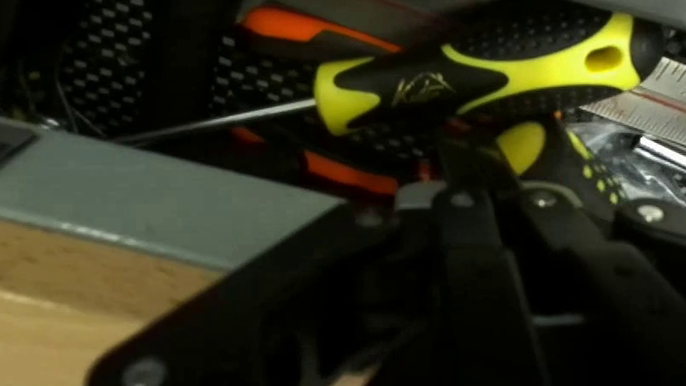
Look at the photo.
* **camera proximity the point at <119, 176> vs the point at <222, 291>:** the point at <222, 291>
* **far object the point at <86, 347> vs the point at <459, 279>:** the point at <86, 347>
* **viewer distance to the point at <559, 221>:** 11.5 centimetres
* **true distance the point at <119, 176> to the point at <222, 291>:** 7.6 centimetres
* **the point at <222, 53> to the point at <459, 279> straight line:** 15.6 centimetres
